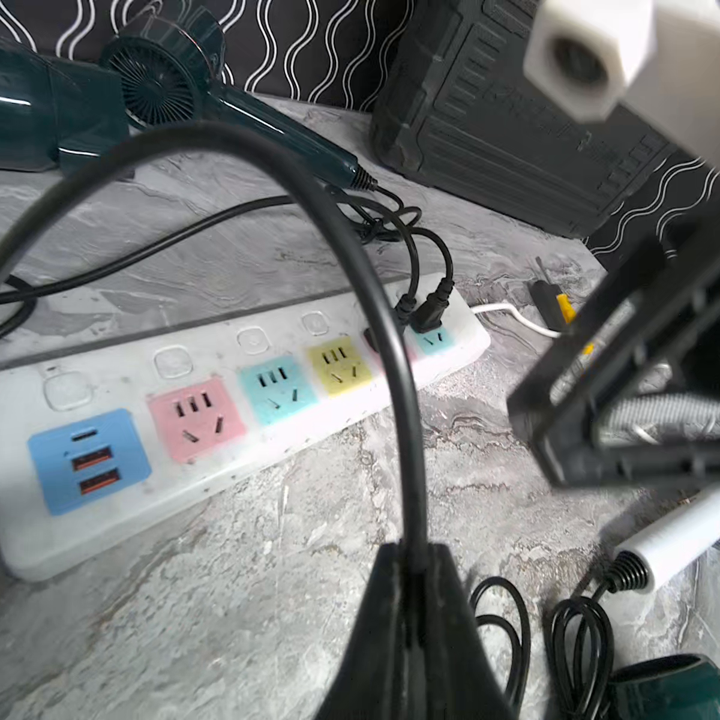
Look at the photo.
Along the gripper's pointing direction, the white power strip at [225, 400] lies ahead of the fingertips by 10.9 cm.
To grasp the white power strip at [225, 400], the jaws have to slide left.
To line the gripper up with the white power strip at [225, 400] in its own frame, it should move 9.9 cm left and 3.1 cm down.
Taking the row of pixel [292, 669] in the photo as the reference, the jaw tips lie above it.
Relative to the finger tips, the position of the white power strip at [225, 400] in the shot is higher.
